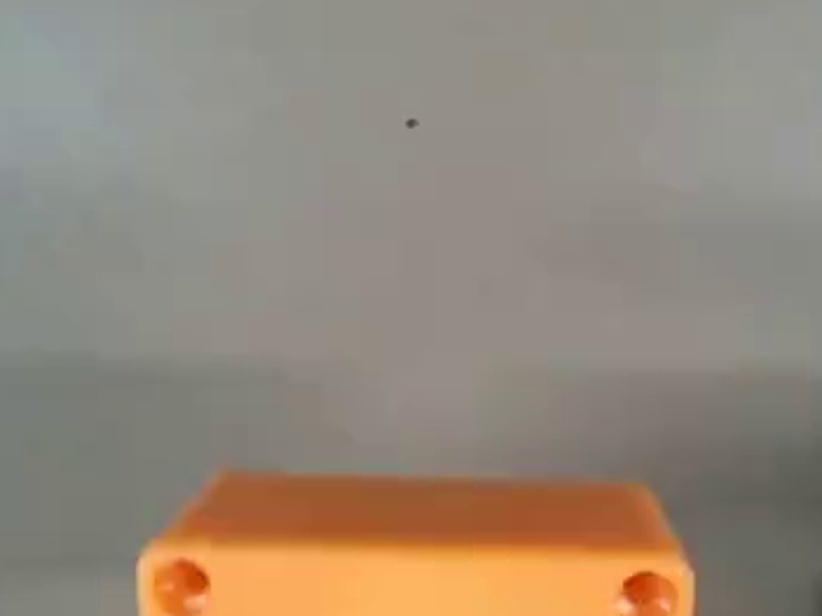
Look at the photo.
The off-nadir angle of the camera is 9°.
